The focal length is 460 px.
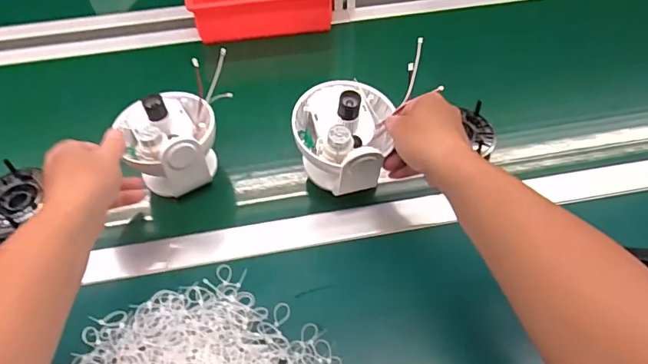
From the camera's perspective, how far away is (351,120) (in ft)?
1.564

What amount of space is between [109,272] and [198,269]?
14.2cm

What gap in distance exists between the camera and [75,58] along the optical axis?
81.7 cm

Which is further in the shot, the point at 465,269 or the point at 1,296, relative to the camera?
the point at 465,269

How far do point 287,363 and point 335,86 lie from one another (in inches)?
11.76

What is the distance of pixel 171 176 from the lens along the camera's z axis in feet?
1.677

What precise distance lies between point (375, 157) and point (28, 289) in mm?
314

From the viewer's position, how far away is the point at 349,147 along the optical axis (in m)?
0.466

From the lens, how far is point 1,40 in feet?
2.649

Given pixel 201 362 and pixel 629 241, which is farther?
pixel 629 241

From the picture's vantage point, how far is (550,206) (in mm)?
339

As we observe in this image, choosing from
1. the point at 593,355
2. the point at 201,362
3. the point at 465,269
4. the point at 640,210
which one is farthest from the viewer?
the point at 640,210

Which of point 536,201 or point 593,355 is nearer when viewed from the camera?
point 593,355

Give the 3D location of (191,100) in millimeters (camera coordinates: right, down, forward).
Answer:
(-164, -100, 566)

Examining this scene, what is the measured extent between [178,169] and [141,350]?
190 mm

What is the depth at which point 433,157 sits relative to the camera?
393 millimetres

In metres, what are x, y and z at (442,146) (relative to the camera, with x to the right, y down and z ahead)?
(0.102, -0.031, 0.392)

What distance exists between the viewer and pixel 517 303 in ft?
1.122

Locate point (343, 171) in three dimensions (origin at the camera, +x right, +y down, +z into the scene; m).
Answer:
(0.020, -0.011, 0.471)

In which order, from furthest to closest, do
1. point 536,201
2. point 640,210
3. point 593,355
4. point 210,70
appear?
point 210,70 → point 640,210 → point 536,201 → point 593,355

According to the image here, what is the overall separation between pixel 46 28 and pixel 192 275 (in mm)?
629

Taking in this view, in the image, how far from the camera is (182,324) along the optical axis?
438mm

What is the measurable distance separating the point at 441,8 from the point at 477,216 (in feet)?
1.960
